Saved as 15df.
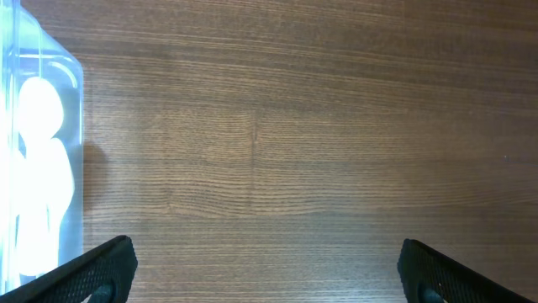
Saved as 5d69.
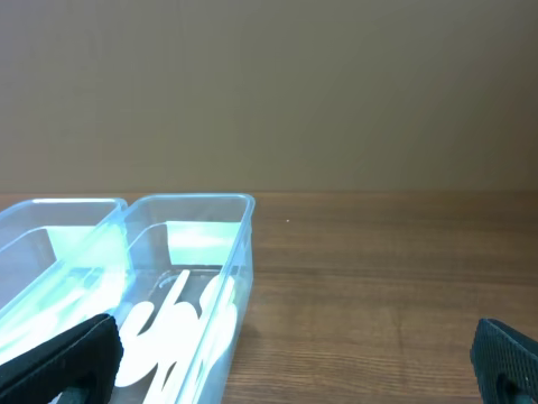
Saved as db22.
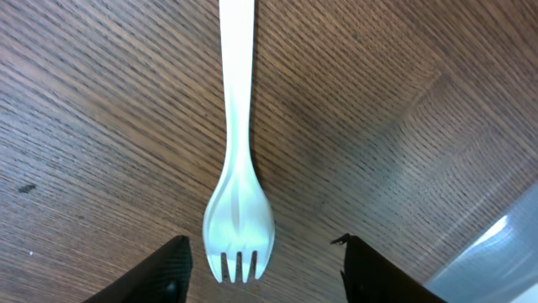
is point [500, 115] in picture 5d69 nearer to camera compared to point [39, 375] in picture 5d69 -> No.
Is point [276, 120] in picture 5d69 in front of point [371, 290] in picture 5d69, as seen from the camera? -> No.
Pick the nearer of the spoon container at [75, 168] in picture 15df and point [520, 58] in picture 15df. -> The spoon container at [75, 168] in picture 15df.
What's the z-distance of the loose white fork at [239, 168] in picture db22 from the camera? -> 11.0 cm.
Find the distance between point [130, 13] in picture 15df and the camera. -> 25.3 cm.
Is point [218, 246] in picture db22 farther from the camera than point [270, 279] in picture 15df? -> No.
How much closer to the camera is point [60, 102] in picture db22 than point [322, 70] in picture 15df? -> 18.6 cm.
